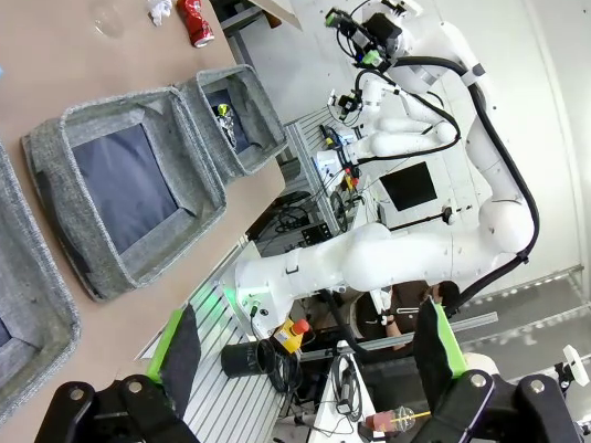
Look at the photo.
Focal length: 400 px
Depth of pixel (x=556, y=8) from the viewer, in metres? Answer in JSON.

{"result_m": 2.21}

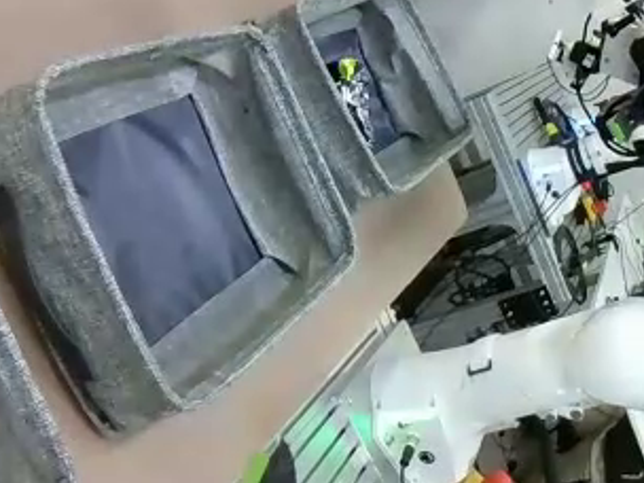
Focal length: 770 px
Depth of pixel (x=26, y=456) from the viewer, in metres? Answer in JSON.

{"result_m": 0.37}

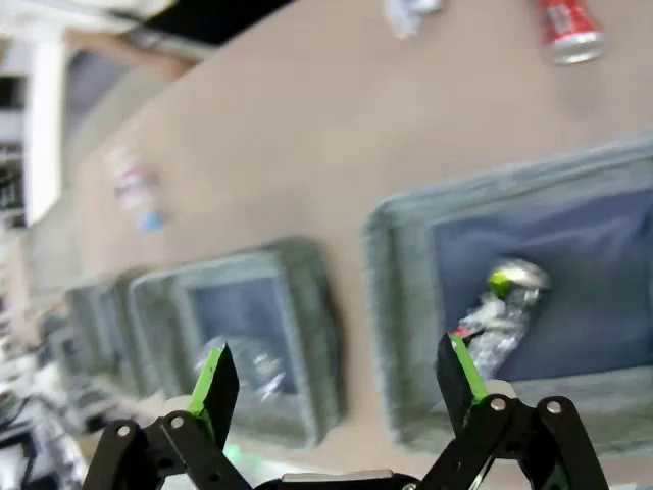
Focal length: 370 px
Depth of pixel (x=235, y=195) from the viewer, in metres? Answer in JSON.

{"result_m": 0.47}

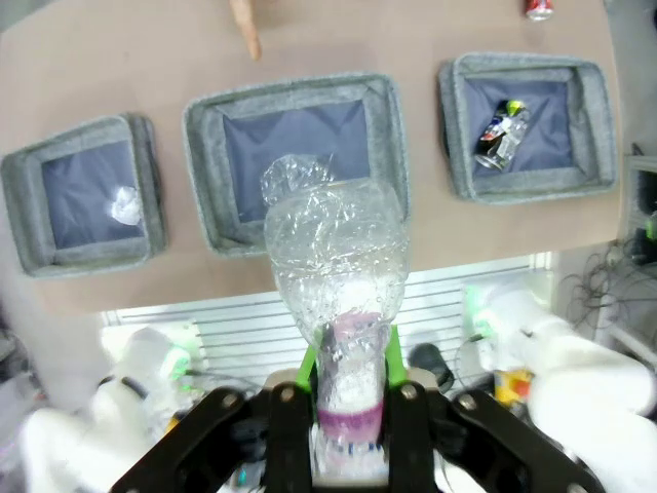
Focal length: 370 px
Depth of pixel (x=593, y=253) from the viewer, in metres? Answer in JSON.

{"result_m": 1.59}

